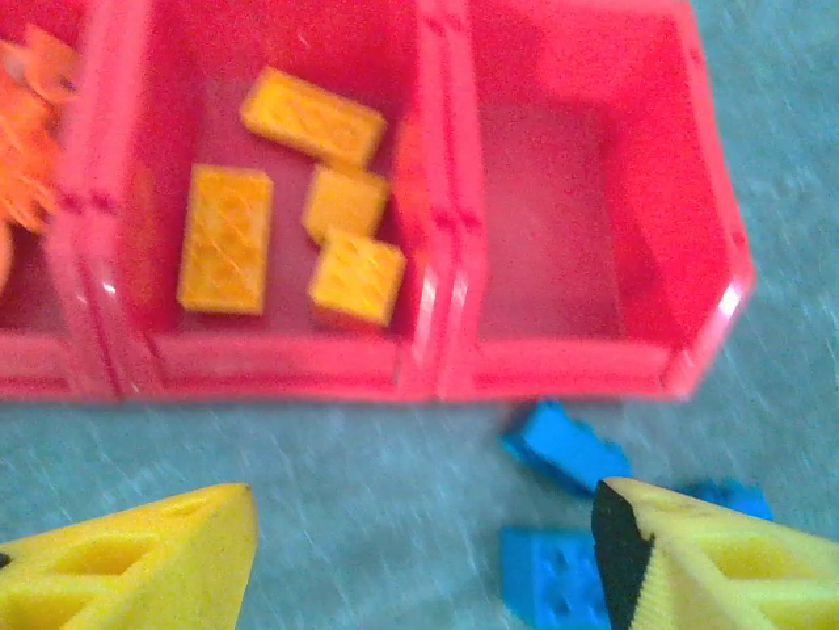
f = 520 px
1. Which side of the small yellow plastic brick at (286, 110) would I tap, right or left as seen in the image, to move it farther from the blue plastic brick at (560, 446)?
Right.
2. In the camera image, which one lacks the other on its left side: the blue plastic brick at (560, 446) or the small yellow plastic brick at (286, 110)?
The small yellow plastic brick.
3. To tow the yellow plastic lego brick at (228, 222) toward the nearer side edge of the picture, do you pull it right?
No.
